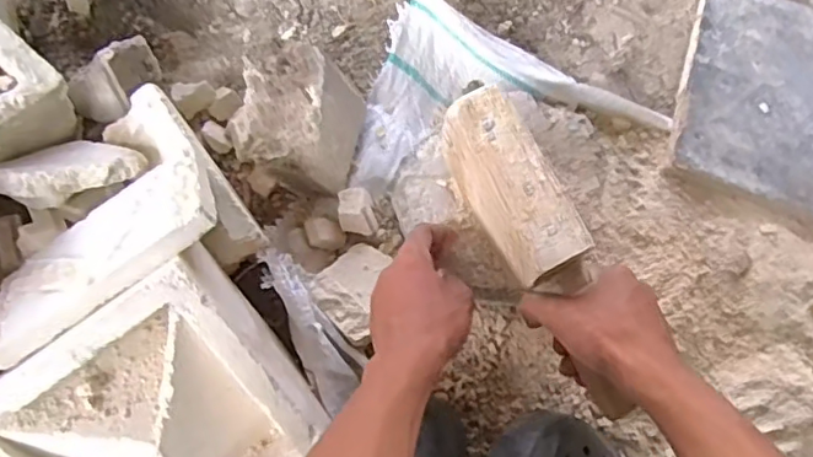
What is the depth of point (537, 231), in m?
0.473
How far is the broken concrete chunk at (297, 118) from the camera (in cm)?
62.3
